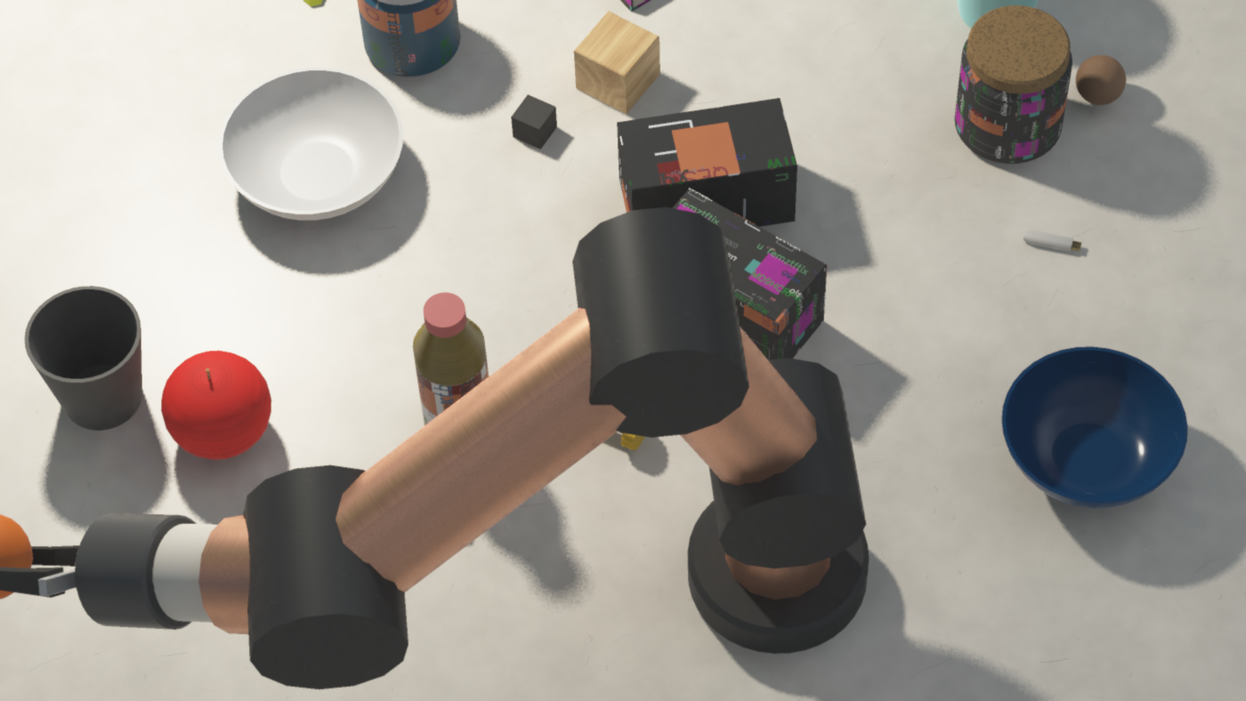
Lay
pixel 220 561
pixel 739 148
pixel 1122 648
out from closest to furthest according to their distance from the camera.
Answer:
pixel 220 561
pixel 1122 648
pixel 739 148

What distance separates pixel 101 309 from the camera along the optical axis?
2.182m

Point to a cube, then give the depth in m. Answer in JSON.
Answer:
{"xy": [617, 62], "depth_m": 2.321}

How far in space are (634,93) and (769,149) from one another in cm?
15.7

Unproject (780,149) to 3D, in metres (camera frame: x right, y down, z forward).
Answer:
(0.120, -0.153, 2.239)

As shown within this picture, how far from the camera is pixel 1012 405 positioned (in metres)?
2.151

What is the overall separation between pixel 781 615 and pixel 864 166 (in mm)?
427

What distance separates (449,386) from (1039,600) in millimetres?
449

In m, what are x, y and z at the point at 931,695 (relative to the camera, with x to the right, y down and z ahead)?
(0.216, 0.242, 2.063)

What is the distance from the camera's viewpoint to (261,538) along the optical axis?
1.832 m

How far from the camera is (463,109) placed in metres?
2.361

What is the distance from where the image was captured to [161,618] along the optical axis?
1891 millimetres

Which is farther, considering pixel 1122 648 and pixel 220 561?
pixel 1122 648

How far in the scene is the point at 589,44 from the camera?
7.648ft

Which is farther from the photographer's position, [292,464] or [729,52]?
[729,52]

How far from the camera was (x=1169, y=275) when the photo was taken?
2.256 meters

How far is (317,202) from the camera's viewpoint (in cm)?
230.8

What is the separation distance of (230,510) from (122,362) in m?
0.135
